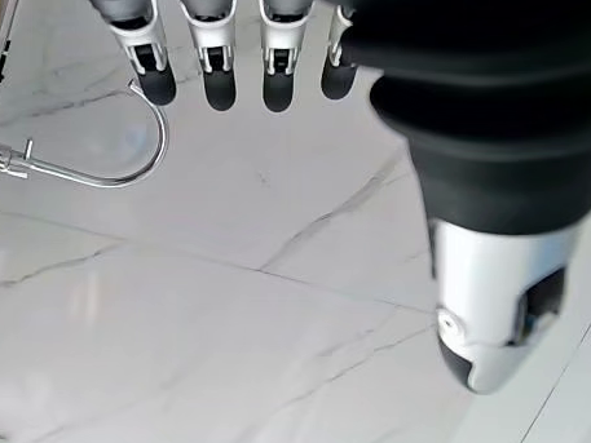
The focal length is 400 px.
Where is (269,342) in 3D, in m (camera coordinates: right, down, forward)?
(-0.077, 0.341, 1.139)

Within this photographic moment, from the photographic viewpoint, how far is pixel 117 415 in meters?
1.009

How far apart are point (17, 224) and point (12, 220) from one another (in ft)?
0.038

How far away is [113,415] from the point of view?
1.005 meters

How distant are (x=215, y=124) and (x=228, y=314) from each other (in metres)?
0.491

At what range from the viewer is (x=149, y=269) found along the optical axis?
923 millimetres

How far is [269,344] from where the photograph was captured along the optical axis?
1141mm

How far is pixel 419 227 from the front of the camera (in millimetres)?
1244

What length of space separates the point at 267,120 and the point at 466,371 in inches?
33.94

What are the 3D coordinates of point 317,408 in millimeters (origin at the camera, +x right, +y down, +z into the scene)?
(66, 598, 1308)

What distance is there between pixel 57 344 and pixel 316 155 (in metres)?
0.745

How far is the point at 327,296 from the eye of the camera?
3.855 feet

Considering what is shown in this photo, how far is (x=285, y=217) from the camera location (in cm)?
103.0

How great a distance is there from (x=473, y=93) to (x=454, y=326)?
0.068m

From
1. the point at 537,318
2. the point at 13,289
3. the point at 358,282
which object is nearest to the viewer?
the point at 537,318

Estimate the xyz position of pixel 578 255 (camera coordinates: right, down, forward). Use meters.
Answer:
(1.007, 0.118, 1.490)

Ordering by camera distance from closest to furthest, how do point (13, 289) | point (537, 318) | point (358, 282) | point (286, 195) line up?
point (537, 318) → point (13, 289) → point (286, 195) → point (358, 282)

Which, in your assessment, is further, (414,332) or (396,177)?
(414,332)

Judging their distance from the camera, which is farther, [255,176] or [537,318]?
[255,176]

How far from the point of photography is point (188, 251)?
3.109ft

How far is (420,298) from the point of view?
1348mm

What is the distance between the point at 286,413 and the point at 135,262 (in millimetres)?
698

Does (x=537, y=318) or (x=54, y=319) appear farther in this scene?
(x=54, y=319)
